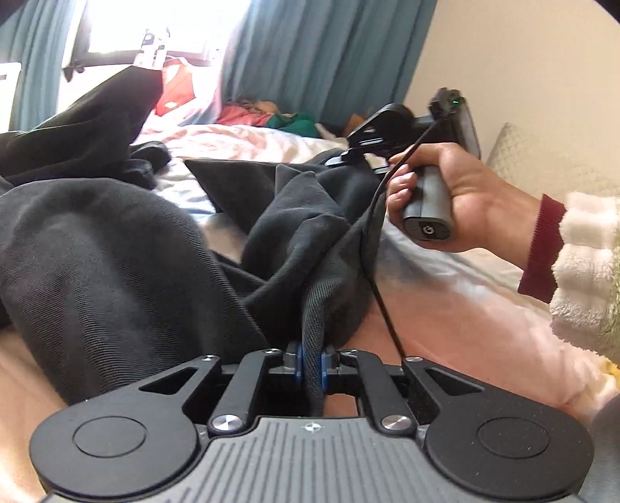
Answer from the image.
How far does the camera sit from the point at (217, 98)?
1.216 meters
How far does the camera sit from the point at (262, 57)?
1.348 meters
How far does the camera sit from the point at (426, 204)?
0.231 meters
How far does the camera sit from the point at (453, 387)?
0.079 meters
